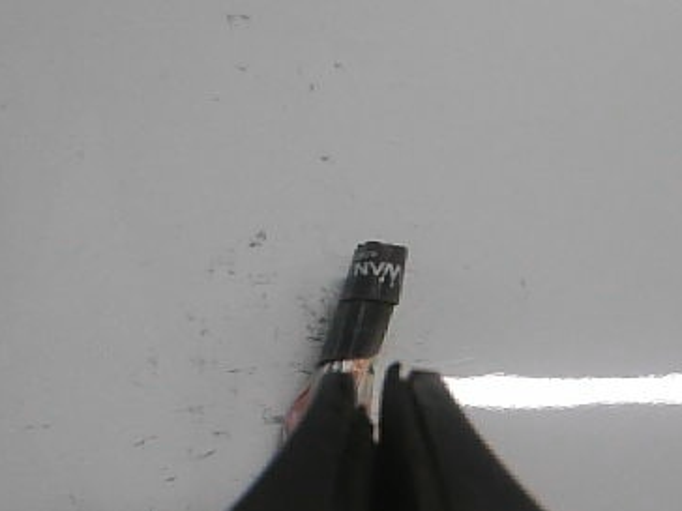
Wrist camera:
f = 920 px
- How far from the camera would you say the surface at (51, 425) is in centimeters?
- Close to 33.9 cm.
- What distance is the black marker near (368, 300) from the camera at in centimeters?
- Around 32.5 cm.
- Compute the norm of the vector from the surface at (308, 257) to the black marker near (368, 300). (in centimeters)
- Approximately 3.6 cm.
